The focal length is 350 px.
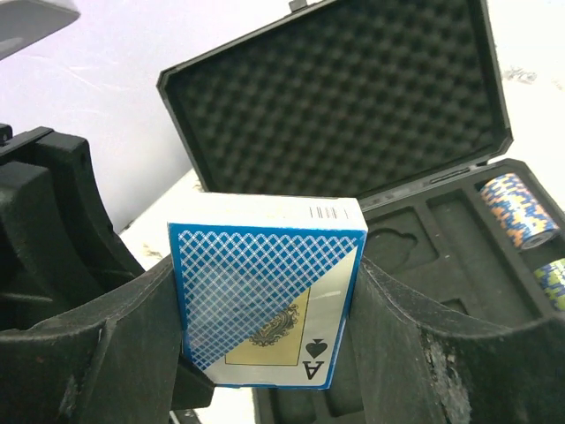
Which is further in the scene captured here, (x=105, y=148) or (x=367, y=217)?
(x=105, y=148)

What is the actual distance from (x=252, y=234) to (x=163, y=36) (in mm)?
472

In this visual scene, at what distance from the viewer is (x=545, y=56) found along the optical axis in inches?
17.53

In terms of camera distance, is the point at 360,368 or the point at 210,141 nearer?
the point at 360,368

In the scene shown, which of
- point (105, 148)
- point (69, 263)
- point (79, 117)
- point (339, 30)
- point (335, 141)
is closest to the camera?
point (69, 263)

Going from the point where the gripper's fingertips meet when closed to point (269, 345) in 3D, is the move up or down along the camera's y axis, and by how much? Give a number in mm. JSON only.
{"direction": "down", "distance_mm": 32}

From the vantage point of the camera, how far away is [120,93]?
478mm

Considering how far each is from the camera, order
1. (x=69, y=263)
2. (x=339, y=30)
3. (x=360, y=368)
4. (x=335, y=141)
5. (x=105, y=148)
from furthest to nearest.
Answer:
(x=105, y=148), (x=335, y=141), (x=339, y=30), (x=69, y=263), (x=360, y=368)

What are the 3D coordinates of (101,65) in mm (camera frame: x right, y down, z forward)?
(-239, -194, 446)

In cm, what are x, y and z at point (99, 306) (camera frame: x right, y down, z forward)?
(-4.8, 2.4, 8.8)

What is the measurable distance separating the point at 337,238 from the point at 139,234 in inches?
19.91

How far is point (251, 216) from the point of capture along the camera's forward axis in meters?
0.111

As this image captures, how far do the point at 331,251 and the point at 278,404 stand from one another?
10.87 inches

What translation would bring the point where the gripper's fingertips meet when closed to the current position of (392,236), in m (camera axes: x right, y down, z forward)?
(0.124, 0.005, 0.233)

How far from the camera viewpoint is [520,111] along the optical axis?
0.442 meters

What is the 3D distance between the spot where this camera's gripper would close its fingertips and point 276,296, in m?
0.028

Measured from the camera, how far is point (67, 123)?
0.455 m

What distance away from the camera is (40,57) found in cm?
40.1

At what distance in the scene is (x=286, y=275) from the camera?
11.2 cm

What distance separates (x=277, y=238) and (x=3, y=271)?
7.7 centimetres

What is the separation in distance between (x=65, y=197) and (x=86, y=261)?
0.090 feet

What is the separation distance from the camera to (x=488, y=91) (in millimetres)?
359

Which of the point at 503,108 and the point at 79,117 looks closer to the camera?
the point at 503,108

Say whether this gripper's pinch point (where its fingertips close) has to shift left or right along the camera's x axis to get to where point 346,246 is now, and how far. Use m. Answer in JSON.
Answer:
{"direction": "right", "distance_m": 0.026}

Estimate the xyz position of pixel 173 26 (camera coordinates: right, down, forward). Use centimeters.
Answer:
(-15.6, -26.1, 47.8)

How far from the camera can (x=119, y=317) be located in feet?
0.248

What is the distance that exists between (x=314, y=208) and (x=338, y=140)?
28.8 cm
